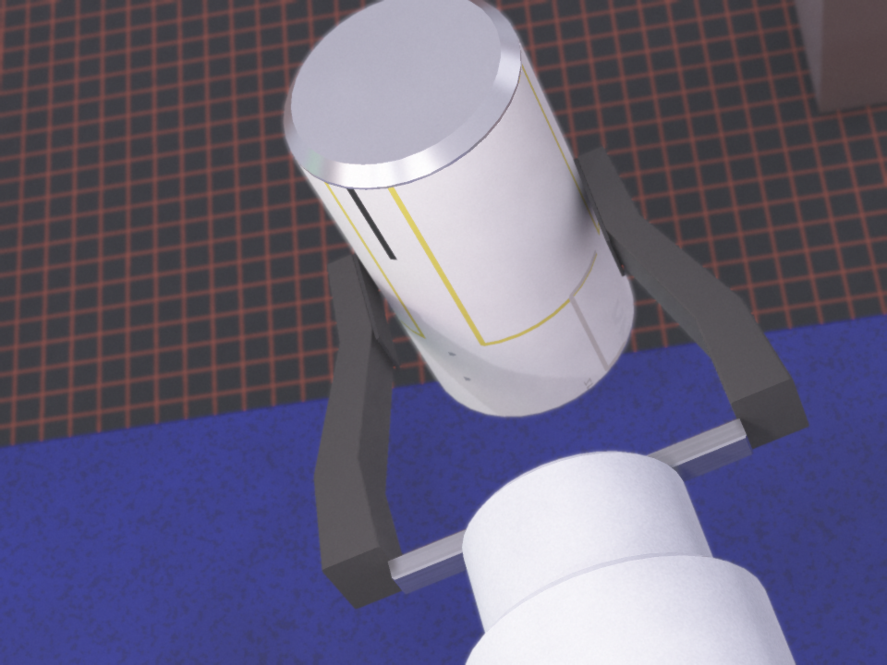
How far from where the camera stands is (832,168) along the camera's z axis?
170.2 centimetres

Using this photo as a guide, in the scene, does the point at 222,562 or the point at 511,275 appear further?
the point at 222,562

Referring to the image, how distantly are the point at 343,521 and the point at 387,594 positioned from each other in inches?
0.96

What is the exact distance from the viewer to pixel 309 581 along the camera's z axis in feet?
2.381

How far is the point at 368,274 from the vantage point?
0.517 m

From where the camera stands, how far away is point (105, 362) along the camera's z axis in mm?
1734

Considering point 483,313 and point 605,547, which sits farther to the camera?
point 483,313

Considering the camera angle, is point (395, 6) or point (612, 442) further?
point (612, 442)

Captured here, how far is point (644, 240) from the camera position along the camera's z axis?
1.570ft

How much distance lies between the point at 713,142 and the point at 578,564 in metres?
1.368

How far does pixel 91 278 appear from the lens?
1782mm

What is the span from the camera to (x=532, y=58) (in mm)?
1818

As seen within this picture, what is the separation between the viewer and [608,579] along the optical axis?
15.56 inches

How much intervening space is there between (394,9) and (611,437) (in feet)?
0.960

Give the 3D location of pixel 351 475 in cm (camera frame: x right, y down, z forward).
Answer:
(-2.4, 3.7, 46.7)

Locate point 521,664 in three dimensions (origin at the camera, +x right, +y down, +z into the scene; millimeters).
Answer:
(17, 72, 395)
